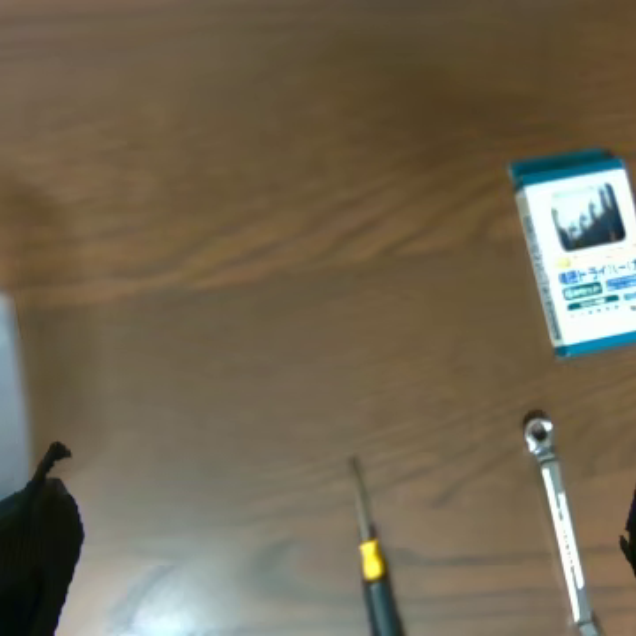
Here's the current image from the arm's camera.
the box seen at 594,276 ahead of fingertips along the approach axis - 12 inches
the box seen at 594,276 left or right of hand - Right
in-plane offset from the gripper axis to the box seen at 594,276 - 7 inches right and 3 inches down
